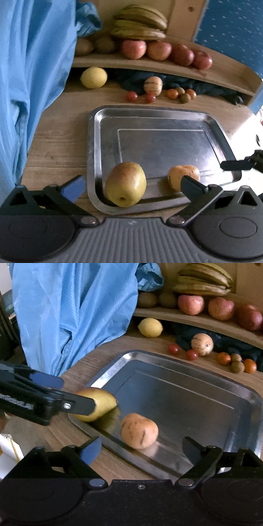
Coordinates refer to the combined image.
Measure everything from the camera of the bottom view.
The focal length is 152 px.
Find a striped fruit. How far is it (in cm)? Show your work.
Position in the image: (139, 431)
Edges: (120, 424), (156, 440)
Span in pixels = √((156 - 120)² + (440 - 424)²) = 39 px
Real span ≈ 4.7 cm
Depth = focal length × real span / span in pixels = 152 × 4.7 / 39 = 18.3 cm
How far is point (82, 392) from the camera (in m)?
0.207
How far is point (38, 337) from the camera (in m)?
0.266
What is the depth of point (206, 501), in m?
0.042
